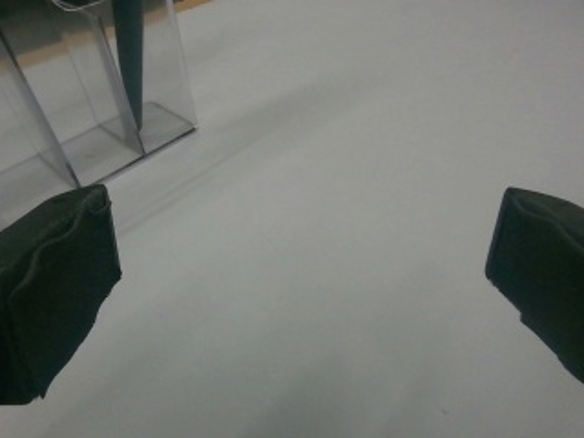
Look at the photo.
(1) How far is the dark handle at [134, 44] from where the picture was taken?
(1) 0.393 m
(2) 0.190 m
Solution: (2)
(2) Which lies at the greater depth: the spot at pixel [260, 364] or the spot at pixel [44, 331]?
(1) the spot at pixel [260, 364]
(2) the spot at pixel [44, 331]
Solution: (1)
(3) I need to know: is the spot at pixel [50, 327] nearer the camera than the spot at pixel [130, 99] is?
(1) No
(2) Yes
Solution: (2)
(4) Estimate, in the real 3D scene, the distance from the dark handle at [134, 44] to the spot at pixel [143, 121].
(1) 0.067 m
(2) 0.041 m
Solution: (2)
